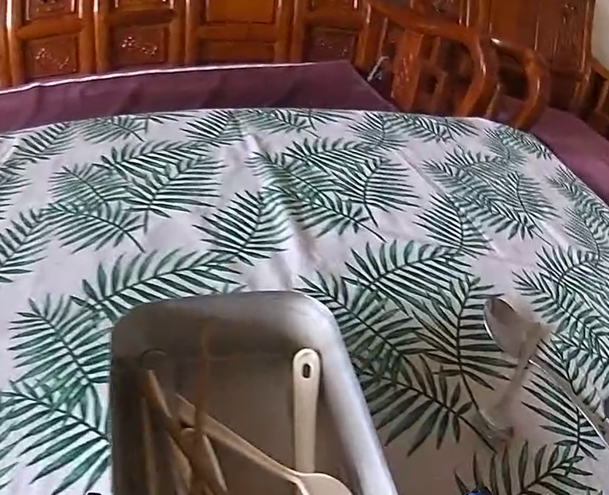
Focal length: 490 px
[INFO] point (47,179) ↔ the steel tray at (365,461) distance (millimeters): 419
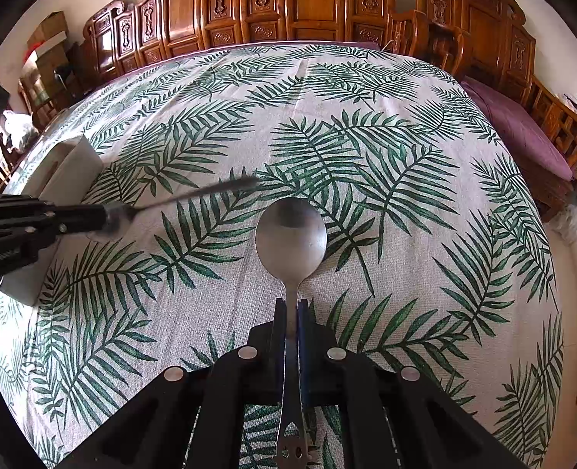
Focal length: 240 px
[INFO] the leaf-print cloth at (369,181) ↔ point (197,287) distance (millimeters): 147
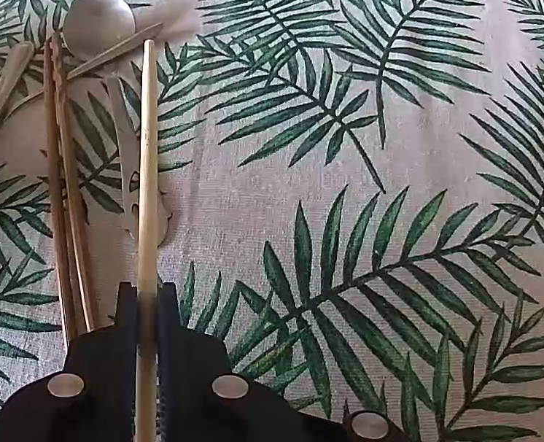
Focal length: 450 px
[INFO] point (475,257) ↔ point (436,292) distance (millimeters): 23
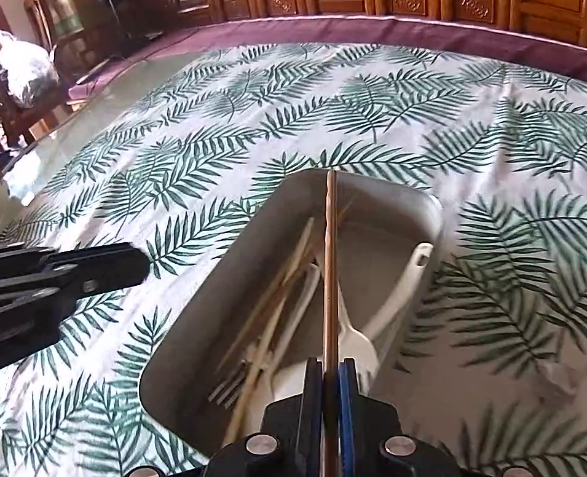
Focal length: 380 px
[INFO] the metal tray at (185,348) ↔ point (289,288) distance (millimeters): 86
